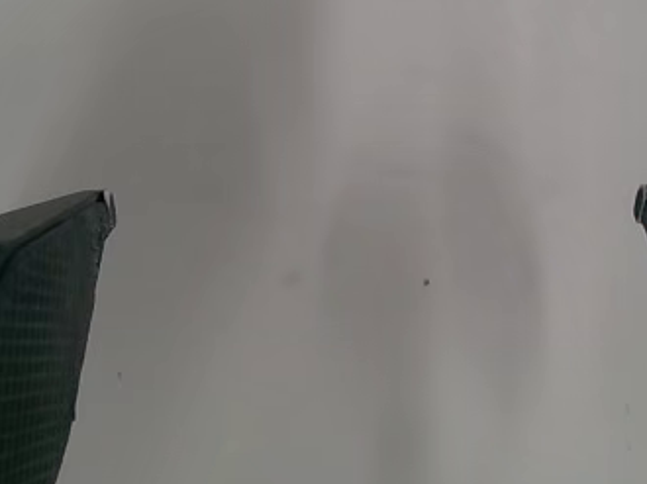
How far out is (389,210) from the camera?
0.547 ft

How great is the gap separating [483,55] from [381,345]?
83 millimetres

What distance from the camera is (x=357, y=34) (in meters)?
0.193

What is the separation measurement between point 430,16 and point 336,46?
1.09 inches

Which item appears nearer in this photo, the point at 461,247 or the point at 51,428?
the point at 51,428

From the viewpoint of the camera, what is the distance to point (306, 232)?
162mm

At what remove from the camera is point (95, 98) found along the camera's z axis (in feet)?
0.577

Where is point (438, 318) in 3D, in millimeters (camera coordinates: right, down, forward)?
(23, 15, 154)

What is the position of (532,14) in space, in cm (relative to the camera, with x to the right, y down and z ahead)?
(5.6, -6.0, 20.0)

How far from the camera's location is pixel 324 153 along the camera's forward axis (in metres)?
0.173

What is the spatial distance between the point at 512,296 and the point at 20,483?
10.5cm

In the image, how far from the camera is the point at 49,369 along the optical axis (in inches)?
3.24

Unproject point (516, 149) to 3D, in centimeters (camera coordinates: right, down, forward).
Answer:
(4.4, -2.1, 17.6)

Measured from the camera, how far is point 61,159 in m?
0.168

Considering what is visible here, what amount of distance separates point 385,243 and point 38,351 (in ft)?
0.307

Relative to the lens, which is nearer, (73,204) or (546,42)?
(73,204)

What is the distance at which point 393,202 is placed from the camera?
168mm

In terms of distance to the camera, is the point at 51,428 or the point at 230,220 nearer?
the point at 51,428

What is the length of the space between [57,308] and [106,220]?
2.2 centimetres

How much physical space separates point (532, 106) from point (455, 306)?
5.8cm

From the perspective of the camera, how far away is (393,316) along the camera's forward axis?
0.154 meters
